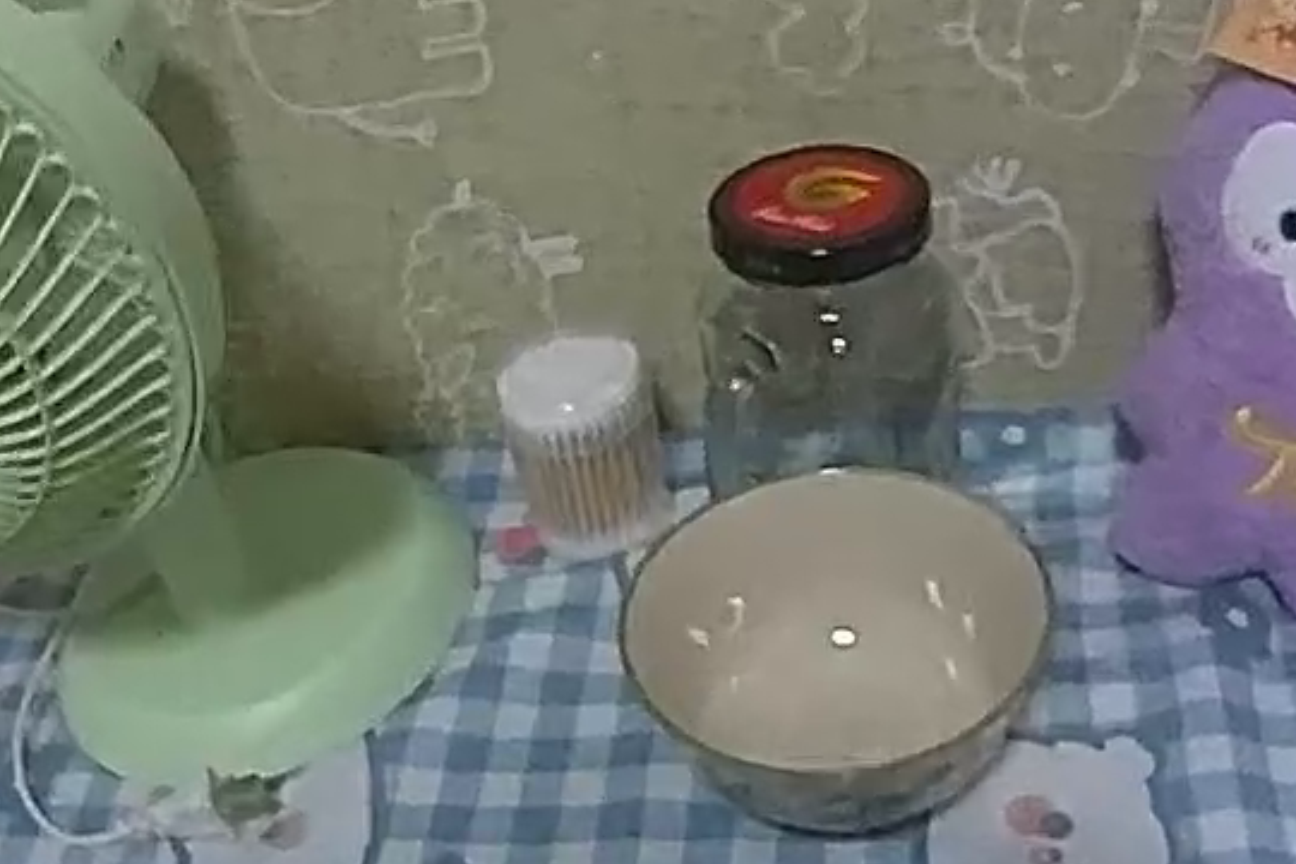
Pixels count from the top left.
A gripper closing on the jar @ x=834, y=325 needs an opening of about 8.2 cm.
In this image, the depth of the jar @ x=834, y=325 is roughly 46.3 cm.
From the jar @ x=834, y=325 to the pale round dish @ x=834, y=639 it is 10.0 cm.
